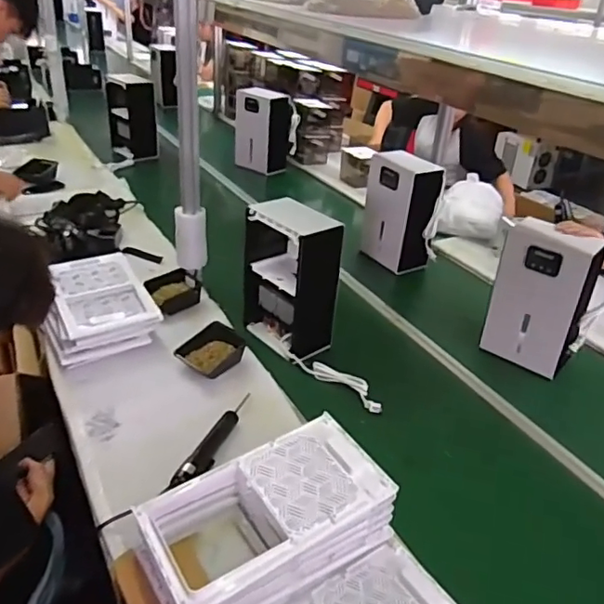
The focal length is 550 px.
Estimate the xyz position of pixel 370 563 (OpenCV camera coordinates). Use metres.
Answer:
(0.115, 0.429, 0.921)

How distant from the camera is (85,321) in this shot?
1.370m

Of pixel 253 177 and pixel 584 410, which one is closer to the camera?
pixel 584 410

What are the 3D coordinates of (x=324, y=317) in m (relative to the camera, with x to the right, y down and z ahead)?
(0.060, 0.037, 1.382)

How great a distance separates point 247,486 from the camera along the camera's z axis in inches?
35.19

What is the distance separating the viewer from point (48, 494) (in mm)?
1221

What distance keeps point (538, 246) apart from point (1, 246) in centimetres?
111.8

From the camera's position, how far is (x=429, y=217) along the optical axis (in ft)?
5.835

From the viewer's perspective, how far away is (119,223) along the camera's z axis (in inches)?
77.79

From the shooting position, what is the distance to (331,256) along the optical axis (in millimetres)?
1308

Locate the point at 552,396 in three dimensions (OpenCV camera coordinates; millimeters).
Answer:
(759, 284, 1634)

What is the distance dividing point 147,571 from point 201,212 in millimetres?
965

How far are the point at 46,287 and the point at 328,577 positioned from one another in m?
0.706

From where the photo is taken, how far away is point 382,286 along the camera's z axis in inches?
75.76

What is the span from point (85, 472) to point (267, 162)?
1886 mm

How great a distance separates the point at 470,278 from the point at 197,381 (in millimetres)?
955

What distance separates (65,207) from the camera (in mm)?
1982

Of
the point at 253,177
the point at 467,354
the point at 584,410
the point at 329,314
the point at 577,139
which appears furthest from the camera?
the point at 253,177

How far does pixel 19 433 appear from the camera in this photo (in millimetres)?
1378

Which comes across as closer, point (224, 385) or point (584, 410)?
point (224, 385)

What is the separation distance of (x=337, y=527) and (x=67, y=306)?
0.879 metres

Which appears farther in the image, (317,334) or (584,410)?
(584,410)

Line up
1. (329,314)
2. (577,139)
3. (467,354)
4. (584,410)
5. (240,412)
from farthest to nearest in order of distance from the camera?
(577,139)
(467,354)
(584,410)
(329,314)
(240,412)
